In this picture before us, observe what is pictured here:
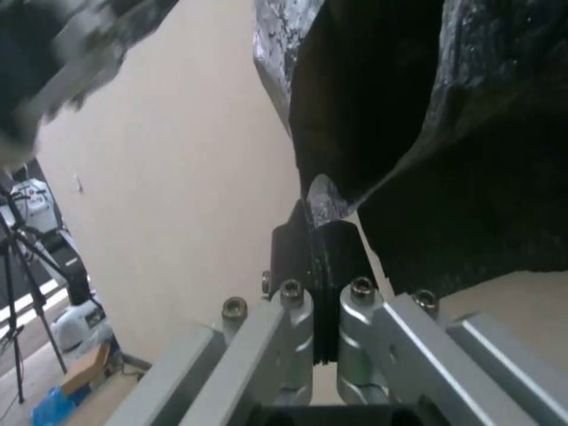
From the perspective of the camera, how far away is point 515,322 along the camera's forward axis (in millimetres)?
356

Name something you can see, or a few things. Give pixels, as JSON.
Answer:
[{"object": "film", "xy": [414, 148]}]

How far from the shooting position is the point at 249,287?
2.216ft
